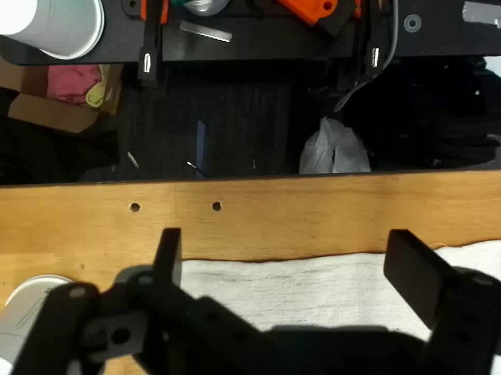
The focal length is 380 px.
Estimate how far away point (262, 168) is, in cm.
127.4
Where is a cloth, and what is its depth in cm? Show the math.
Position in the image: (73, 78)
Endpoints: (48, 84), (95, 84)
Size in the image = 95 - 48 = 47 px
True size ~ 15.0 cm
Depth = focal length * true size / size in the image = 380 * 15.0 / 47 = 121.3 cm
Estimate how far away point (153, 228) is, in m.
0.382
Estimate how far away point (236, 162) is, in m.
1.274
